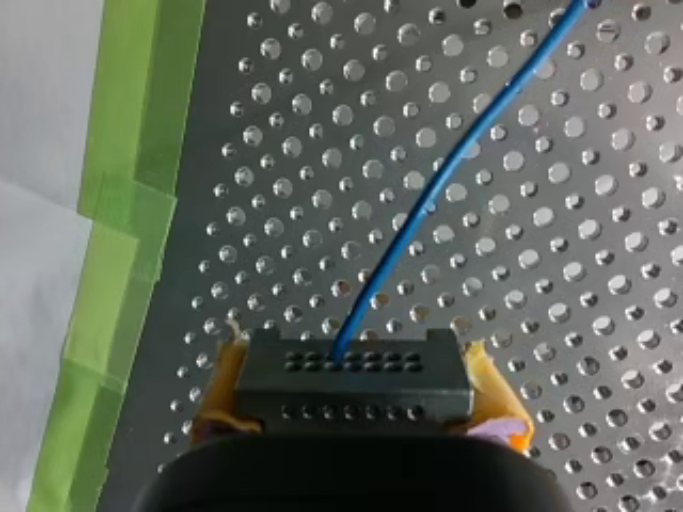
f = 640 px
Measured from the camera, pixel (278, 52) is 298 millimeters away.
The distance separating pixel (323, 333) and the black connector at (353, 376) is roughly 207 millimeters.
The camera is separated from the black connector at (353, 376) by 115 millimeters.
Comparing pixel (602, 30) with pixel (99, 26), the nearer to the camera is pixel (602, 30).
In camera coordinates, pixel (323, 333) has a depth of 320 millimeters.
From where the picture was taken, pixel (372, 80) is about 291 millimeters away.
The distance of pixel (278, 52) from pixel (643, 158) is about 167 millimeters.
